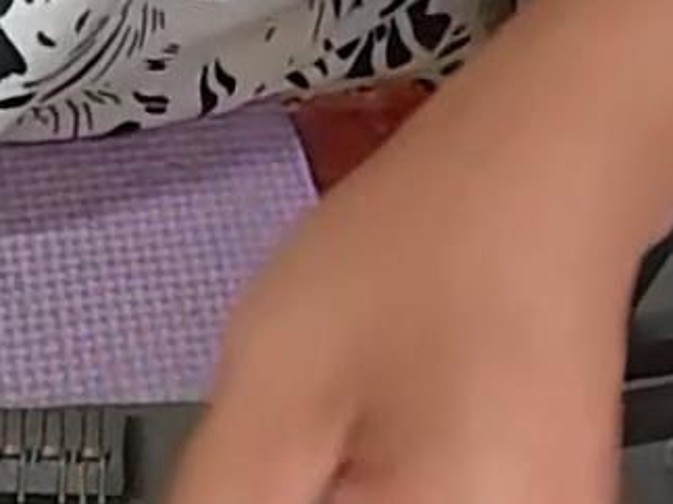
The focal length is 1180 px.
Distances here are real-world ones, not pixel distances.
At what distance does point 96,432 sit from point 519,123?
0.108m

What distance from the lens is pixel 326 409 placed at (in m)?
0.168

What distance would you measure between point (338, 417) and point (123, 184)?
13.1 cm

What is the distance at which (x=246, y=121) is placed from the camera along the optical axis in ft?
0.972

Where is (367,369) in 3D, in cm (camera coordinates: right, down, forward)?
(0.4, 1.6, 16.5)

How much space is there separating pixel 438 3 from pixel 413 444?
0.604 ft

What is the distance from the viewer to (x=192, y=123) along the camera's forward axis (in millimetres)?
292

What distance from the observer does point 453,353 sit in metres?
0.160

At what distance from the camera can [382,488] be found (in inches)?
6.28

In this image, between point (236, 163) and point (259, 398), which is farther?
point (236, 163)

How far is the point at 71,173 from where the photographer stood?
0.279 meters

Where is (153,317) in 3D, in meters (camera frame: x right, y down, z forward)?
(-0.042, 0.015, 0.265)

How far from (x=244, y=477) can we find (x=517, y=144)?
0.064 metres

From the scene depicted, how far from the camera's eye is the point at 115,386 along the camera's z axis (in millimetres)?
255

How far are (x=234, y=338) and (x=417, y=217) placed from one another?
3.3cm

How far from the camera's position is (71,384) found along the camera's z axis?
25.2 cm

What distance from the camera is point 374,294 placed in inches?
6.66

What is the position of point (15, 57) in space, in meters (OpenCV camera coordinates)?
(-0.058, -0.035, 0.207)

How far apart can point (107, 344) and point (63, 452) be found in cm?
3.4
